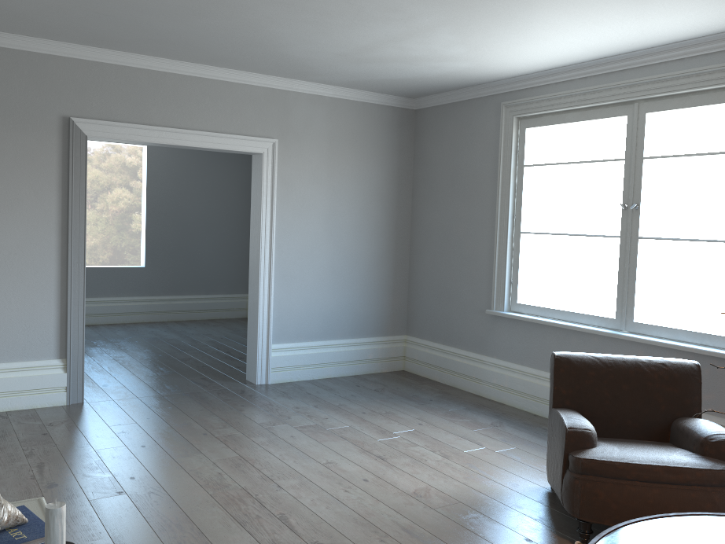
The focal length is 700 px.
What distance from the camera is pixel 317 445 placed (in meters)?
4.66

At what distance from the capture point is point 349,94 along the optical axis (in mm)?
6559

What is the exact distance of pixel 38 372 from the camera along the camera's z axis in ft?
17.4

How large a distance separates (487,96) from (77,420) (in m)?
4.23

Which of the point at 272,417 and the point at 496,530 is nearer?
the point at 496,530

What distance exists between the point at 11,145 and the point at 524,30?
3708 millimetres

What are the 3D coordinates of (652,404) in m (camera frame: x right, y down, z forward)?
(1.58, 0.72, 3.78)

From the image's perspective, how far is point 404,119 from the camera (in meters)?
6.95

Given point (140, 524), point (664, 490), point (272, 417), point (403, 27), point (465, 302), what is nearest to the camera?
point (664, 490)

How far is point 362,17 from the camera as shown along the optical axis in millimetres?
4241

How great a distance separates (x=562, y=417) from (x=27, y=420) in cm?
370

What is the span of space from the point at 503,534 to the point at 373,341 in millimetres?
3633

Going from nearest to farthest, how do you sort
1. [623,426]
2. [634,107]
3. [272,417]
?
1. [623,426]
2. [634,107]
3. [272,417]

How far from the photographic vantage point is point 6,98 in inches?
200

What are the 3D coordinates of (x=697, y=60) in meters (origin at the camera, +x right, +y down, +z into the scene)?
(2.16, -1.37, 4.46)

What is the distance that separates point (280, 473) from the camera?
4.12m

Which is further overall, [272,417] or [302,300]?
[302,300]

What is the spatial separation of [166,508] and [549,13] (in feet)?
11.3

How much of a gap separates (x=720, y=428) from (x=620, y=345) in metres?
1.58

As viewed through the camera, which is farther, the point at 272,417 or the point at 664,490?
the point at 272,417

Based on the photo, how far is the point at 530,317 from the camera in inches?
222

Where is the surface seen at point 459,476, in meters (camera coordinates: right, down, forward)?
(0.58, 1.22, 4.16)

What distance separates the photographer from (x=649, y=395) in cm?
378
